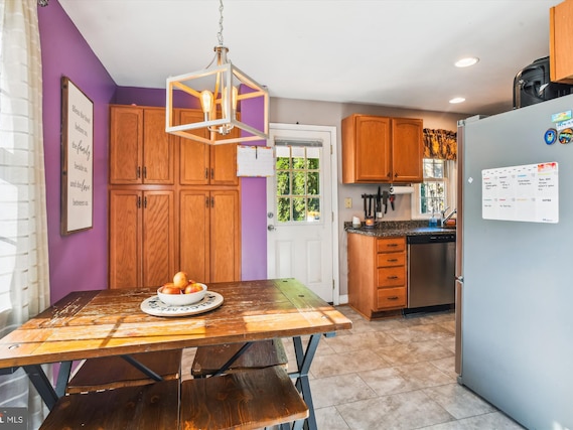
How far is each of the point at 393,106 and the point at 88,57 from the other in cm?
333

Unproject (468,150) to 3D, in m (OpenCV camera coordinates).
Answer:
(1.16, -0.41, 2.10)

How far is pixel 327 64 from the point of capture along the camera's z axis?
2865mm

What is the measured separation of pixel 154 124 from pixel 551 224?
10.3 ft

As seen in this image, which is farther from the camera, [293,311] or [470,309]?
[470,309]

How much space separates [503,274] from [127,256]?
9.93 feet

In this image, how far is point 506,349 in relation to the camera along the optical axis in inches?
74.0

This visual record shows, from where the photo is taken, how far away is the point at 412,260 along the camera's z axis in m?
3.47

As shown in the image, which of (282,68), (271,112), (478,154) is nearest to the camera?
(478,154)

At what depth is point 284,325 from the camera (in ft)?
4.20

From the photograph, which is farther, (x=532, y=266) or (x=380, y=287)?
(x=380, y=287)

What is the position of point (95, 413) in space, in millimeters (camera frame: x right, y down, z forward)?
(-677, 701, 1131)

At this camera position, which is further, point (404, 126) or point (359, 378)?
point (404, 126)

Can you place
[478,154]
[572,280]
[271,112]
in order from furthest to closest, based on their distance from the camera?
[271,112] > [478,154] > [572,280]

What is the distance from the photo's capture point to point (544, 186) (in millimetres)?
1635

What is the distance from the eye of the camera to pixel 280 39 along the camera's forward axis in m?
2.41

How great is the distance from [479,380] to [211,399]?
68.6 inches

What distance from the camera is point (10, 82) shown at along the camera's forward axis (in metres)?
1.33

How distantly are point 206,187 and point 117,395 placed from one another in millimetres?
2260

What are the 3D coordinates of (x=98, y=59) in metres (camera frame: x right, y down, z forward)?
(-1.58, -1.30, 2.68)

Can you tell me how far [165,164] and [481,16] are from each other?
2.80 metres

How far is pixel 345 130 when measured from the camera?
386 centimetres

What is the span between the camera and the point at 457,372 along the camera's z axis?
225cm
